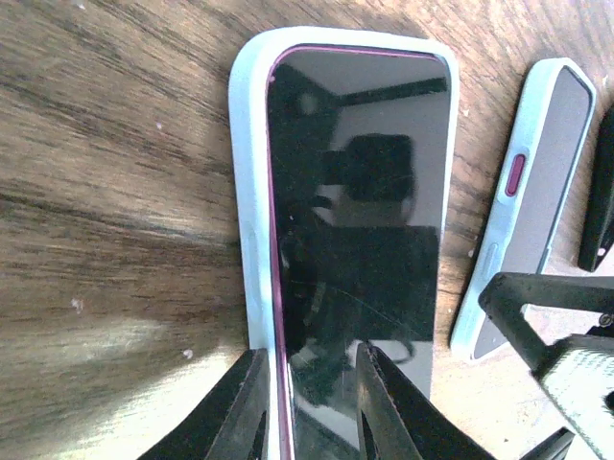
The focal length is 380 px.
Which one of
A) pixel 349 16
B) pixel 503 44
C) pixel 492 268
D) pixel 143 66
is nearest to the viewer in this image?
pixel 143 66

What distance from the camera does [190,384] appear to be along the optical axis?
9.8cm

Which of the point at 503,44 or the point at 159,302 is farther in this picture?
the point at 503,44

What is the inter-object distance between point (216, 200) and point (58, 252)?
0.033 metres

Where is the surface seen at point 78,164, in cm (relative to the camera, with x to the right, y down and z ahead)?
(-4.2, -1.3, 6.8)

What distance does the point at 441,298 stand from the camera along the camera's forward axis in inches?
6.95

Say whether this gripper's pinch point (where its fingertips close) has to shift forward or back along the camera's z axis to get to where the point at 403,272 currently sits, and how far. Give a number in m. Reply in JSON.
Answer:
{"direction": "forward", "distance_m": 0.030}

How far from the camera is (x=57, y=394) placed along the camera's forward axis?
0.251ft

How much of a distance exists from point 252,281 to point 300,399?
0.040 m

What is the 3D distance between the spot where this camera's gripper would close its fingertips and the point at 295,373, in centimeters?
0.9

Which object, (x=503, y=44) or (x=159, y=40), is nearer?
(x=159, y=40)

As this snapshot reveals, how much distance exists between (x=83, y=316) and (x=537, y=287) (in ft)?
0.468

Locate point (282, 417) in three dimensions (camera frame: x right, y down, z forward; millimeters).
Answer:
(-8, 51, 103)

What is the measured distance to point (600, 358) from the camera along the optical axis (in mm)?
95

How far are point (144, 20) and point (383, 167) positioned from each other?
2.62 inches

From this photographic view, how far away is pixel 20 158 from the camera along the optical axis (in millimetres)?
62

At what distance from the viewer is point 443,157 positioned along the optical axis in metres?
0.124

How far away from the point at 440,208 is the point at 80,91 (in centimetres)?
10.9

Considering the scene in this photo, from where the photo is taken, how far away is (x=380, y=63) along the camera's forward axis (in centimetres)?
9.5

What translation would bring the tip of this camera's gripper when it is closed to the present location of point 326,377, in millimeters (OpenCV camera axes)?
(4, 8, 17)

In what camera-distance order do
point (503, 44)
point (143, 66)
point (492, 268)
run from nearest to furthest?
point (143, 66) → point (503, 44) → point (492, 268)

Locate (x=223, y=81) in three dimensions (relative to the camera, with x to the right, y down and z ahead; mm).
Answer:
(-19, -33, 81)

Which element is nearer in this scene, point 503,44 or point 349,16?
point 349,16

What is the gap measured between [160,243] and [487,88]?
0.139 meters

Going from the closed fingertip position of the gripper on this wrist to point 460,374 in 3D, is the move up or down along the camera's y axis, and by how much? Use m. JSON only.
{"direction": "down", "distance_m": 0.049}

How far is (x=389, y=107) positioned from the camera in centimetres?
10.1

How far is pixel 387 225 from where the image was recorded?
0.114 meters
